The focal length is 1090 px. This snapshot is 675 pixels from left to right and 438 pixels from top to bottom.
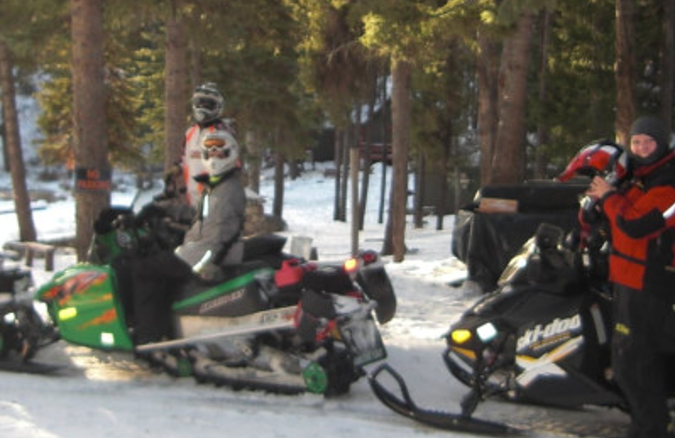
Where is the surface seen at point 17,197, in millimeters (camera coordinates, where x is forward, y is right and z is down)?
(25604, -7534, -524)

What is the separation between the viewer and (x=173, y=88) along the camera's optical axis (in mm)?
16066

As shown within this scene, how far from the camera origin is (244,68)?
27.3 metres

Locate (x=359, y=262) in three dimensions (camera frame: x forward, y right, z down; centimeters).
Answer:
(718, 14, 29)

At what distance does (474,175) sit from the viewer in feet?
140

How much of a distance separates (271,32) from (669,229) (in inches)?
522

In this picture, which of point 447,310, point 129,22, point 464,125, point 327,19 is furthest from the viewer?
point 464,125

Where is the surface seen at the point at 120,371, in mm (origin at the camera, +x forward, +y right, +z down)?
(7956, -1569, 1099)

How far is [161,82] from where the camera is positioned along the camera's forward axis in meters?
29.3

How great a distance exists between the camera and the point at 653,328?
5708 millimetres

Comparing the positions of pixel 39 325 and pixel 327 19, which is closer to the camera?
pixel 39 325

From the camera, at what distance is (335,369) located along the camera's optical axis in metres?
6.96

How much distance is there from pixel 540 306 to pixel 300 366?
1.71m

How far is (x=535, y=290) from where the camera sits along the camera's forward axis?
21.1 ft

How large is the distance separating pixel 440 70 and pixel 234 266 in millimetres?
21386

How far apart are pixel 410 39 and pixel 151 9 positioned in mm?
4335

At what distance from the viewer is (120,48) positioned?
24274 mm

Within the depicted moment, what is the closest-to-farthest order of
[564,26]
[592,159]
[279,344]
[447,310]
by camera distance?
[592,159], [279,344], [447,310], [564,26]

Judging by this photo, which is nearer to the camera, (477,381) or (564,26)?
(477,381)

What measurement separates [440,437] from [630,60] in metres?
11.6

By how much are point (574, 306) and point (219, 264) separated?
8.02 feet

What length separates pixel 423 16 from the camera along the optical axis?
572 inches

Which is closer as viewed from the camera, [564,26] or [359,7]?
[359,7]
